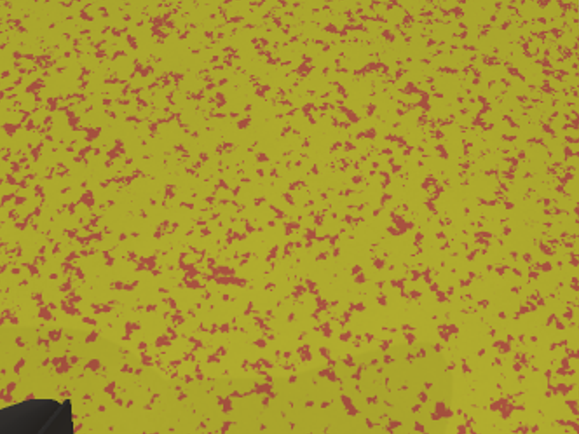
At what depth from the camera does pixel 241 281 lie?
15.7 centimetres

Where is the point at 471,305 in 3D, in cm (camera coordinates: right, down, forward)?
(3.6, 1.8, 15.3)

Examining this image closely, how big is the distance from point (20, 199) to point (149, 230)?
28 mm

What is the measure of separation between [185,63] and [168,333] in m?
0.068

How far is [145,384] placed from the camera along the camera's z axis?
0.146 metres

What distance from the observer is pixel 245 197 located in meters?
0.167

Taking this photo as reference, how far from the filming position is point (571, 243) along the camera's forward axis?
0.159 meters

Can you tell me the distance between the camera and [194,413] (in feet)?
0.470

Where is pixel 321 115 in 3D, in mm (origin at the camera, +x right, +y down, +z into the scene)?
(7, -23, 178)

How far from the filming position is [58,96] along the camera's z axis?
0.182 meters

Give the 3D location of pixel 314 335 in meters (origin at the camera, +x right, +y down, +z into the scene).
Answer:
(0.005, 0.023, 0.150)

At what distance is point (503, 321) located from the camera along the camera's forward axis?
0.494 feet

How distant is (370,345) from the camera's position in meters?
0.149

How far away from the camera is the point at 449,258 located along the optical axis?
0.519 feet
